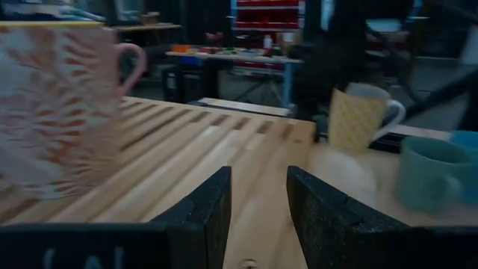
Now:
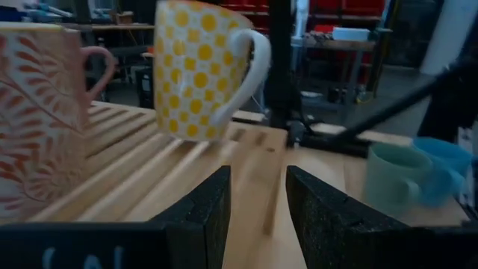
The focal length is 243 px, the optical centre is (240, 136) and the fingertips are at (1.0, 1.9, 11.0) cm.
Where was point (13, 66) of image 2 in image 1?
[60, 59]
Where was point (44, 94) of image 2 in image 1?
[86, 85]
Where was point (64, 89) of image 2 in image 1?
[103, 80]
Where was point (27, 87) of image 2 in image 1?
[72, 78]
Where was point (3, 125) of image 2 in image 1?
[52, 114]
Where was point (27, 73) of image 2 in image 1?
[72, 66]
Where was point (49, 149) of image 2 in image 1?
[90, 136]
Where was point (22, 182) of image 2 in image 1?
[67, 167]
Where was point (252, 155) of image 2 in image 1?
[279, 147]
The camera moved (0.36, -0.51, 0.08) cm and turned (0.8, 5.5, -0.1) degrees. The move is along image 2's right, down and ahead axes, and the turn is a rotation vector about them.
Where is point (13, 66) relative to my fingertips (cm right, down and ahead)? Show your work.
In image 1: (60, 59)
Lens distortion: small
With the camera's turn undone = (60, 59) rotated by (-0.8, -5.5, 0.1) degrees = (22, 56)
Disparity in y = 56 - 66 = -10 px
Pixels from centre = 56 - 136 = -80 px
Depth = (focal length * move down - pixels from centre * move ahead) / disparity = (243 * (-0.51) - (-80) * 0.08) / (-10) = (-123.93 - (-6.4)) / (-10) = -117.53 / (-10) = 11.8 cm
Right of the camera: about -11.2 cm
Down from the camera: about -3.5 cm
From the fingertips = (right, down, depth) - fingertips = (-11.2, -3.5, 11.8) - (1.0, 1.9, 11.0) = (-12.2, -5.4, 0.8) cm
Would the fingertips close on that exact spot? no
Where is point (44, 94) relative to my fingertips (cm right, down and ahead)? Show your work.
In image 1: (86, 85)
Lens distortion: small
With the camera's turn undone = (86, 85) rotated by (-0.8, -5.5, 0.1) degrees = (52, 85)
Disparity in y = 85 - 94 = -9 px, too small to triangulate
Depth by eye: about 12.9 cm
Right of the camera: about -10.6 cm
Down from the camera: about -2.3 cm
From the fingertips = (right, down, depth) - fingertips = (-10.6, -2.3, 12.9) - (1.0, 1.9, 11.0) = (-11.6, -4.2, 1.9) cm
Would the fingertips close on that exact spot? no
